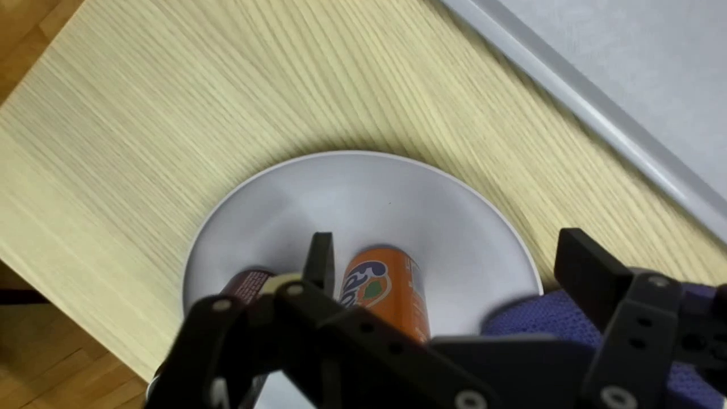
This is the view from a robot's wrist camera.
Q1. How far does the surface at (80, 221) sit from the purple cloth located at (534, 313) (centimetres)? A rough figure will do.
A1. 34 cm

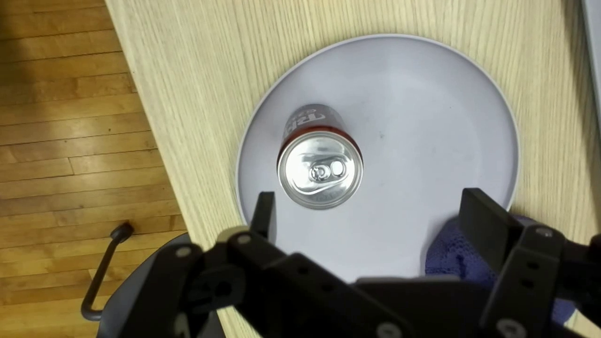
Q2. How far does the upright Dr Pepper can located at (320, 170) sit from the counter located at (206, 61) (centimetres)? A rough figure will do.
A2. 15 cm

